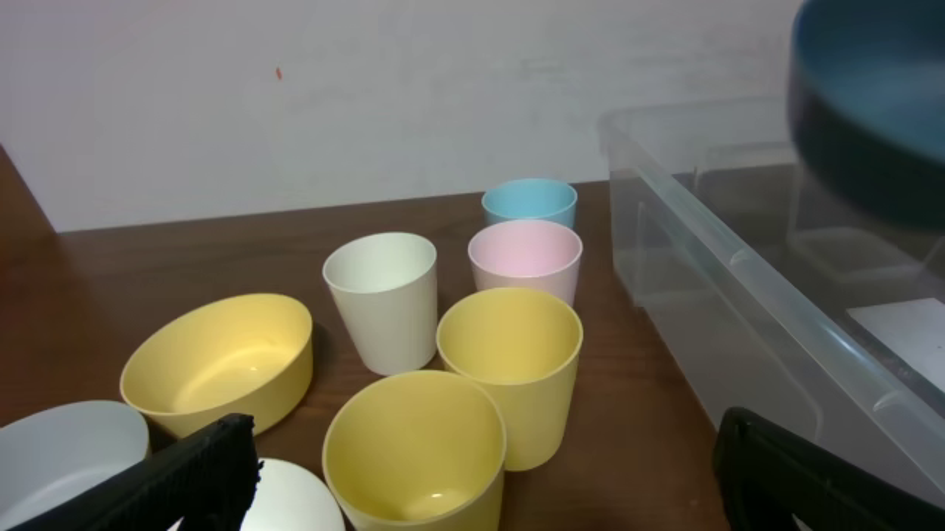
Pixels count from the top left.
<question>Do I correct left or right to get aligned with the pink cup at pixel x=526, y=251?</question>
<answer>right</answer>
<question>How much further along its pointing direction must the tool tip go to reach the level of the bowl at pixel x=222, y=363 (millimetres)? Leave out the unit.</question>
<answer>226</answer>
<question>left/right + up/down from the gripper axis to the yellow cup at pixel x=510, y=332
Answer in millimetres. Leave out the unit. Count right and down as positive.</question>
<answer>21, 93</answer>
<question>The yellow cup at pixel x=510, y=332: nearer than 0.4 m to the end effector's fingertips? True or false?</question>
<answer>True</answer>
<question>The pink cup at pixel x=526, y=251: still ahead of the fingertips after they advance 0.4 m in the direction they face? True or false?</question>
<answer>False</answer>
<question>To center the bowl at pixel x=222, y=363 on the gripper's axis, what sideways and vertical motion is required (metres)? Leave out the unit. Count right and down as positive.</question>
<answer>-0.196, 0.157</answer>
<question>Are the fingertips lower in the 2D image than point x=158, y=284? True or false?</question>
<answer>True</answer>
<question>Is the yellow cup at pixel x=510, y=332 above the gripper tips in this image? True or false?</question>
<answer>True</answer>
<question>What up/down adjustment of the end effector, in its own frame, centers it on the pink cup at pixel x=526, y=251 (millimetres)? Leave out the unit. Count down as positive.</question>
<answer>74</answer>
